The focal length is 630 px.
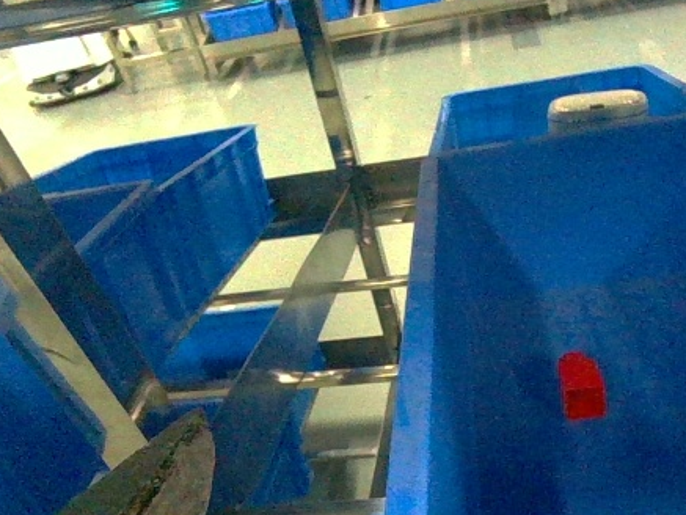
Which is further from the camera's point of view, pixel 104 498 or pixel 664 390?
pixel 664 390

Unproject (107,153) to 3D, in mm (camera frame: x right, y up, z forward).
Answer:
(-413, 184, 1178)

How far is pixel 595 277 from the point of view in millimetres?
652

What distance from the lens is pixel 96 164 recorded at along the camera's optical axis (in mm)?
1178

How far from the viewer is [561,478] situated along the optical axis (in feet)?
1.455

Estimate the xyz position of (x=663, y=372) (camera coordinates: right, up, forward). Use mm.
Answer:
(280, -101, 515)

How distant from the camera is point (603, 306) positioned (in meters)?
0.618

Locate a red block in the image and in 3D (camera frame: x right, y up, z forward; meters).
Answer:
[583, 383], at (0.192, -0.101, 0.479)

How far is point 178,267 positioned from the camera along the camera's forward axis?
79.3 centimetres

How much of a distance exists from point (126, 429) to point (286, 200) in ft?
2.553

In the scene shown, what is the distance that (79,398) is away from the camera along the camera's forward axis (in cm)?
37.6

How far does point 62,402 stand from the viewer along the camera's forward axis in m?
0.380

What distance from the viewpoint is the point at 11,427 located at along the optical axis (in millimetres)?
481

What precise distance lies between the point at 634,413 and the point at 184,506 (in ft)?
1.571

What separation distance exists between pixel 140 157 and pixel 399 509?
1.046 meters

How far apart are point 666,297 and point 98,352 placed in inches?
20.62

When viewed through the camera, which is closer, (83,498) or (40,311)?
(83,498)

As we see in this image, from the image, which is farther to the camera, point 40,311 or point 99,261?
point 99,261
